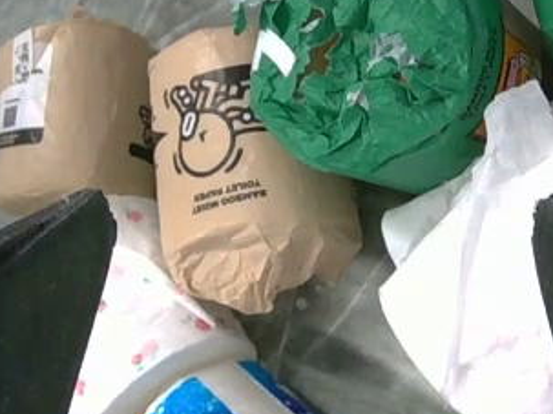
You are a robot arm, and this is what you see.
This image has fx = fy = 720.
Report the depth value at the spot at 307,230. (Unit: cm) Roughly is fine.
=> roughly 35 cm
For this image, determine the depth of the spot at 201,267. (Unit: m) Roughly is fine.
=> roughly 0.37 m
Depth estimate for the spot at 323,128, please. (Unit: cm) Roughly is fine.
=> roughly 29 cm
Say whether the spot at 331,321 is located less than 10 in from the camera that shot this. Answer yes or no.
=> no
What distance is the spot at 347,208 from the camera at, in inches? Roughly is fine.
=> roughly 15 in
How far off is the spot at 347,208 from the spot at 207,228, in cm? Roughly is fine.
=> roughly 7 cm
